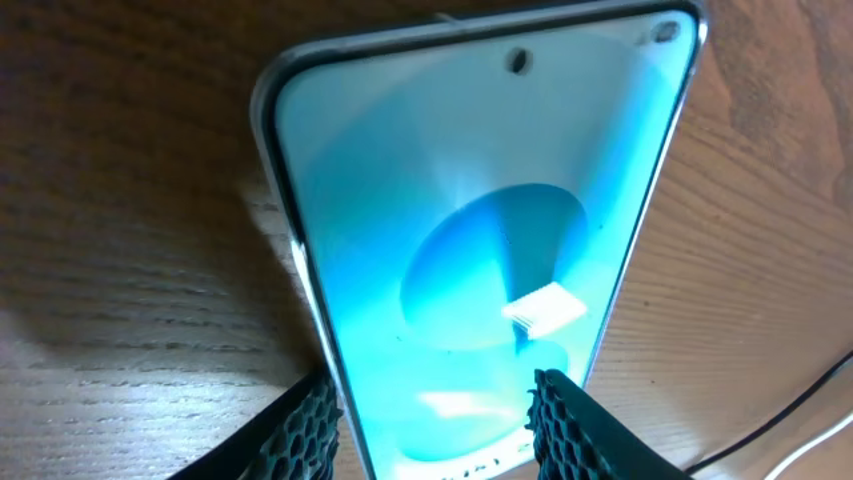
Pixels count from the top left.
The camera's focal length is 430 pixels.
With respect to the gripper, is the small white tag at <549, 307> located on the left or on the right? Right.
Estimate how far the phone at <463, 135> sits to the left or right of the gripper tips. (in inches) Right 0.2in.
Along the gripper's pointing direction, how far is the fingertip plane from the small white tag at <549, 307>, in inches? Roughly 0.6in.
